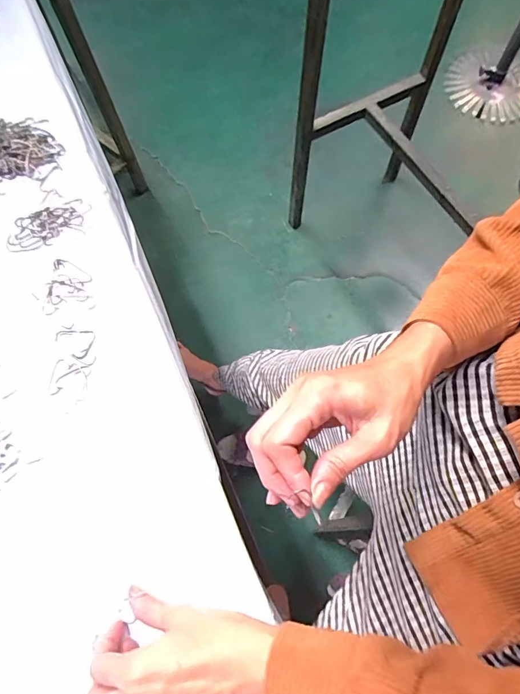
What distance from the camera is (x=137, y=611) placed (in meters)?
0.304

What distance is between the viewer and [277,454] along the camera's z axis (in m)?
0.247

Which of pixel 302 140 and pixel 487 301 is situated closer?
pixel 487 301

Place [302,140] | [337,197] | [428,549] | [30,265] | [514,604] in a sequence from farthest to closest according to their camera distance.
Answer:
[337,197]
[302,140]
[30,265]
[428,549]
[514,604]

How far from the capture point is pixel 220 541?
1.131 feet

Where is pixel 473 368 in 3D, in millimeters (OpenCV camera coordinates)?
(169, 18, 343)

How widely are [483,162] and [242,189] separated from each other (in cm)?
83.1

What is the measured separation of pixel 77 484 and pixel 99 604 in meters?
0.095

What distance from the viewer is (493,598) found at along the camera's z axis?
316mm

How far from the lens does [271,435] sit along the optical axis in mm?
250

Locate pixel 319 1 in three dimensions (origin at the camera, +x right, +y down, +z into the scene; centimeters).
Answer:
(11.4, -64.2, 90.2)

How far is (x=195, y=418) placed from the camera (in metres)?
0.385

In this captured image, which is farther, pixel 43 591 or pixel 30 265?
pixel 30 265

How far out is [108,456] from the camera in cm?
36.7

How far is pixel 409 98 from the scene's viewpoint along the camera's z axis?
1.256m

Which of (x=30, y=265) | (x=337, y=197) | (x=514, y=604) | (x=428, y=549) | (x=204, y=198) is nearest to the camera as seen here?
(x=514, y=604)

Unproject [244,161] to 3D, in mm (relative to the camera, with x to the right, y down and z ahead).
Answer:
(-49, -614, 1557)

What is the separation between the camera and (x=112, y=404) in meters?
0.385

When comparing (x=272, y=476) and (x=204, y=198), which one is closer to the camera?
(x=272, y=476)

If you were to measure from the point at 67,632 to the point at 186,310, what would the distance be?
1070mm

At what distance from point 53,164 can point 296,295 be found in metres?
0.915

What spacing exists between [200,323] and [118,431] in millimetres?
954

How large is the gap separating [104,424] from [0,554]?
0.127m
